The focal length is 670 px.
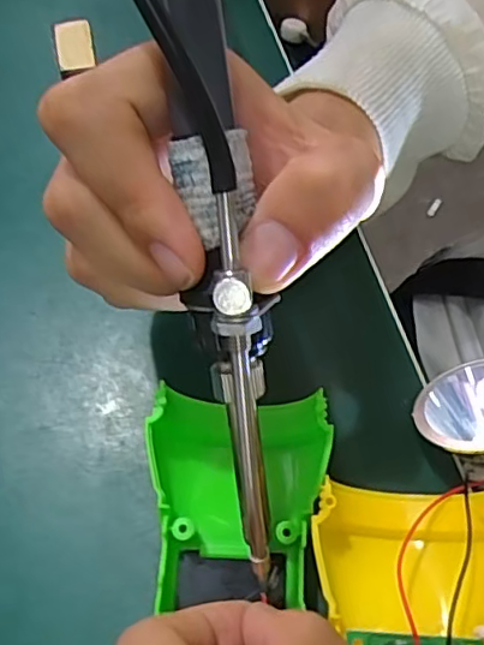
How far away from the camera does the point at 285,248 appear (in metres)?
0.149

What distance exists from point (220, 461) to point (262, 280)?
79 mm

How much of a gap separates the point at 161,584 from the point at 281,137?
0.120 metres

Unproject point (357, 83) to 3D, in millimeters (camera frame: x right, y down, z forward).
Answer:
(40, -82, 228)

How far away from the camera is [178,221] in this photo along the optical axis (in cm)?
14.8

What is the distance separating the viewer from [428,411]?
0.209 meters

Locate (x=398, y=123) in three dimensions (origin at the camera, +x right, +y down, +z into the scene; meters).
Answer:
(0.055, -0.070, 0.231)

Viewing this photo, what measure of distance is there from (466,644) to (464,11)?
0.203 meters

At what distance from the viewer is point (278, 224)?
0.148m

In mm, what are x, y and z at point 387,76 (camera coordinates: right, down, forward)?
(51, -86, 232)

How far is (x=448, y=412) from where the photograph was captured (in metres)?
0.206

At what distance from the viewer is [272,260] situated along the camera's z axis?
0.493 feet

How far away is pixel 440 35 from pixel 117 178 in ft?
0.516

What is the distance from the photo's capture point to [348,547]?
19.4 centimetres

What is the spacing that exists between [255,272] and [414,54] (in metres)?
0.134

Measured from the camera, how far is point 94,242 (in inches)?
6.12

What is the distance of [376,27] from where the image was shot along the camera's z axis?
0.795ft
